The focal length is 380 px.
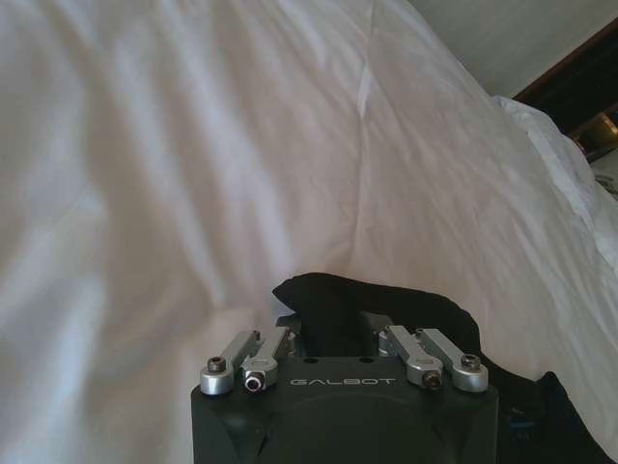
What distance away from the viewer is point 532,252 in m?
0.577

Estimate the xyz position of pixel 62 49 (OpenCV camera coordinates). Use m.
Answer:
(-0.142, -0.107, 0.214)

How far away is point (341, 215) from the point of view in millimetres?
285

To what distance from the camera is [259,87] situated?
0.323 metres

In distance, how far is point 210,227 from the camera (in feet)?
0.711

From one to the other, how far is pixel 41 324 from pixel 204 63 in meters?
0.229

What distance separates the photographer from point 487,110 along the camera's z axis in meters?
1.005

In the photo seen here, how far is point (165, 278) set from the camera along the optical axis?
181 millimetres

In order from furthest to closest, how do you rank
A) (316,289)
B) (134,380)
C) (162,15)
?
(162,15) → (316,289) → (134,380)

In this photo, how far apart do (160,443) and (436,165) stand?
465 millimetres

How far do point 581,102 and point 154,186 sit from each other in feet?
11.744

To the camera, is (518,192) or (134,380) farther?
(518,192)

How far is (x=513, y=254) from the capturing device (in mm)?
520

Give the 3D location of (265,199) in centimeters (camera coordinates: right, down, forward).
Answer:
(-3.1, -2.5, 25.3)

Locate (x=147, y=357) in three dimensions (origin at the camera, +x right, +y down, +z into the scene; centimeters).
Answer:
(-6.6, 4.8, 15.2)

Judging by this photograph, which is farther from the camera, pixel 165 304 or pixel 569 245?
pixel 569 245

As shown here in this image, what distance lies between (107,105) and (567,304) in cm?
63.5

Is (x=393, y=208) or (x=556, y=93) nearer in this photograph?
(x=393, y=208)

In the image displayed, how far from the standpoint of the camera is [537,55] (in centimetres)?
299.5

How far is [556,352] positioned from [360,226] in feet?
1.134

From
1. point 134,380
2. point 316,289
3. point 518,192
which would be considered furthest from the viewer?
point 518,192

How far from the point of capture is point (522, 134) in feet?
4.079

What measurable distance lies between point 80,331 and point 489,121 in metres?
0.961
